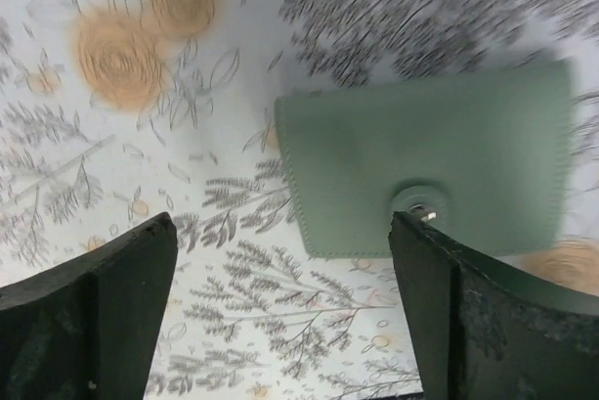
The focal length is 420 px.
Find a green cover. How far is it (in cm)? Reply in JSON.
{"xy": [449, 143], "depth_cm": 15.3}
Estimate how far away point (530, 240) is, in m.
0.17
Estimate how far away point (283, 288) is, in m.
0.23
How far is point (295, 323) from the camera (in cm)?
23.7
